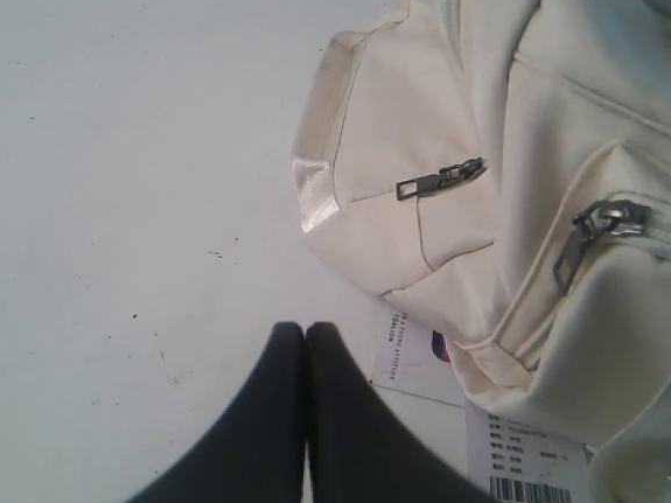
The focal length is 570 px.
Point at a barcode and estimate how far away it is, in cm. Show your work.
Position in the image: (503, 488)
Endpoints: (490, 487), (570, 500)
Size in pixels = √((570 - 490)² + (500 - 487)²) = 81 px
Physical size ≈ 2.7 cm
Distance = focal length × physical size / size in pixels = 570 × 2.7 / 81 = 19.0 cm
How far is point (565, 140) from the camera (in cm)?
16.0
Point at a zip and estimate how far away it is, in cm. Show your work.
Position in the image: (607, 218)
Endpoints: (556, 259), (658, 211)
Size in pixels = √((658 - 556)² + (259 - 211)²) = 113 px
Physical size ≈ 2.9 cm
Distance = focal length × physical size / size in pixels = 570 × 2.9 / 113 = 14.6 cm
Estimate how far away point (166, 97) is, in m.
0.422
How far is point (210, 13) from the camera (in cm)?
54.2
